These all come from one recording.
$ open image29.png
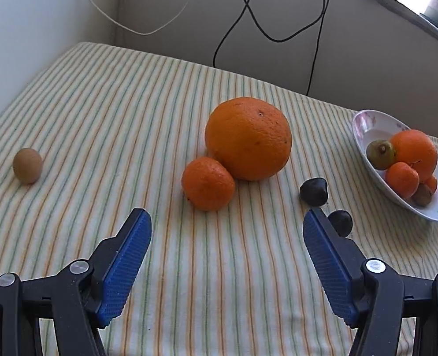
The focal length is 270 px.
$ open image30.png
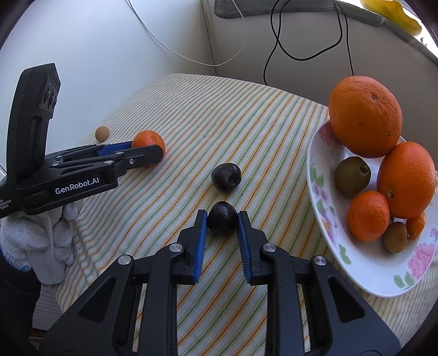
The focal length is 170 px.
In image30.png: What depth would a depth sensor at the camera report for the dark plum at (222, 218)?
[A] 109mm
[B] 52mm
A
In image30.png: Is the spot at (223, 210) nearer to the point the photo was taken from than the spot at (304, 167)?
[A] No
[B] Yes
B
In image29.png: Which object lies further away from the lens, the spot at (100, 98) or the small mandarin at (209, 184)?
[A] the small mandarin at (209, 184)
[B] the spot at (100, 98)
B
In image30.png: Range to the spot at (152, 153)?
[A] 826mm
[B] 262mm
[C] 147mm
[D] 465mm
C
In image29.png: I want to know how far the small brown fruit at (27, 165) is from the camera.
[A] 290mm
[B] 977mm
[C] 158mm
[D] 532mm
C
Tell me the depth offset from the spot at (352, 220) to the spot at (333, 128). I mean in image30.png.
28mm
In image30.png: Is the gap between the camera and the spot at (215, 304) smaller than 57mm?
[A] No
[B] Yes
A
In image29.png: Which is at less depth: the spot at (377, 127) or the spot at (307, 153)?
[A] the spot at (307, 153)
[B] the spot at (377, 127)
A
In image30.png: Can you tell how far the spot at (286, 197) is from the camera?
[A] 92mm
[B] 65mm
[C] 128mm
C
